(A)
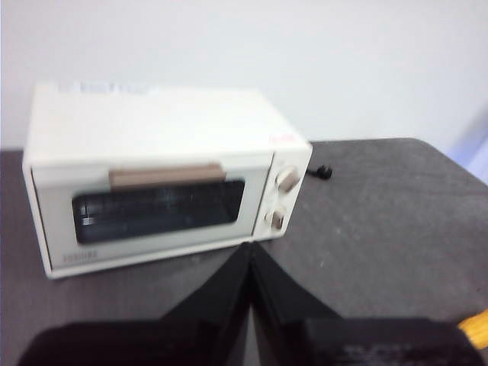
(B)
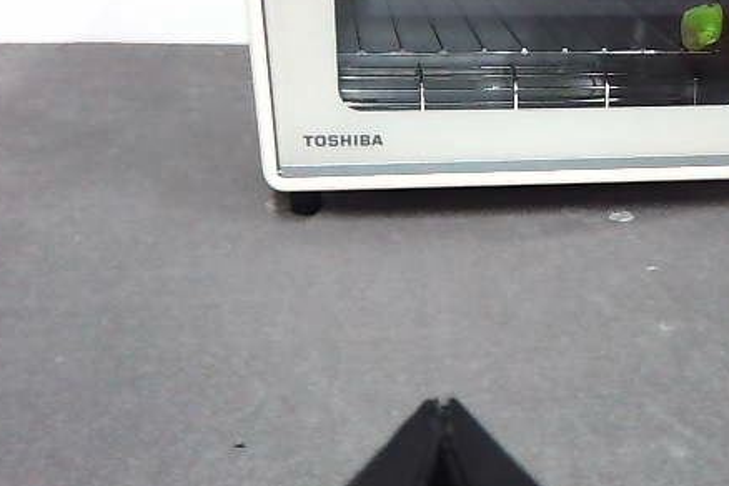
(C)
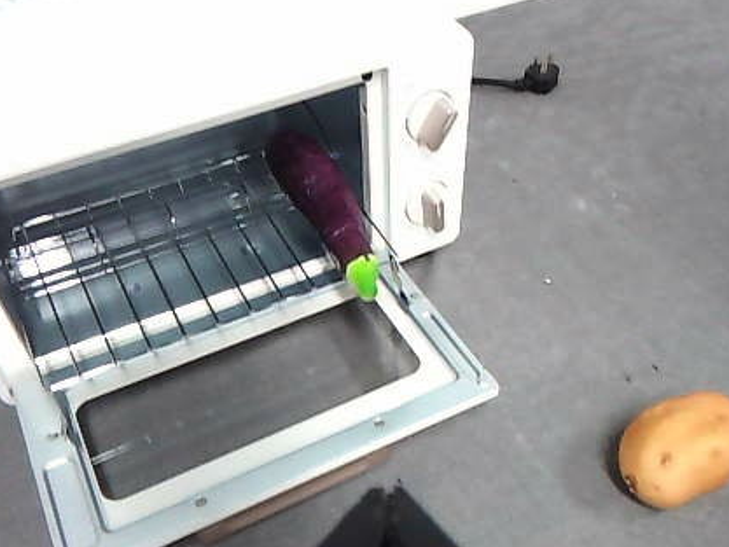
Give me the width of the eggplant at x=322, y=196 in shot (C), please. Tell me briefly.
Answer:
I'd say 4 cm.
